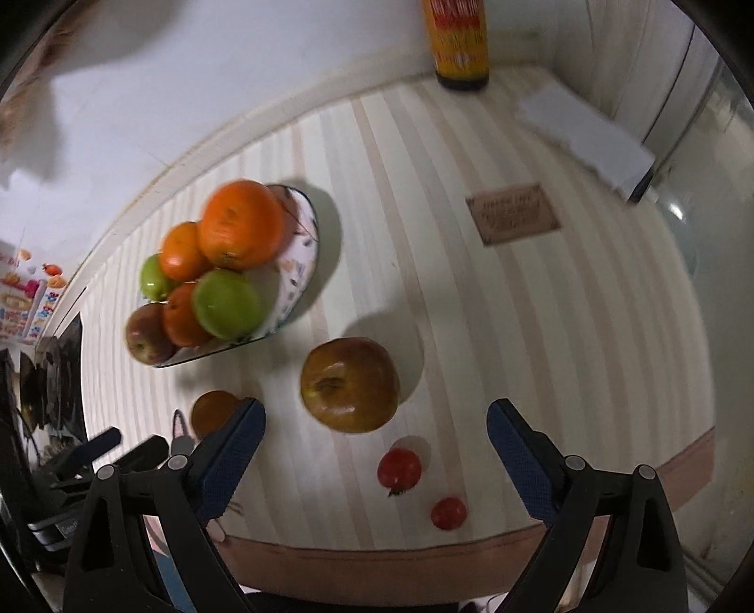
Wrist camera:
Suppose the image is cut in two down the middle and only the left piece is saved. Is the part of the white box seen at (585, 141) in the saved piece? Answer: no
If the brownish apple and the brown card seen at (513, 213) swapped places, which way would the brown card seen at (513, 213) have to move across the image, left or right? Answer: left
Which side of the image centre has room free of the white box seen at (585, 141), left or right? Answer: left
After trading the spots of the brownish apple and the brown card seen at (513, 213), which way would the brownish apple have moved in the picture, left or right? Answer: right
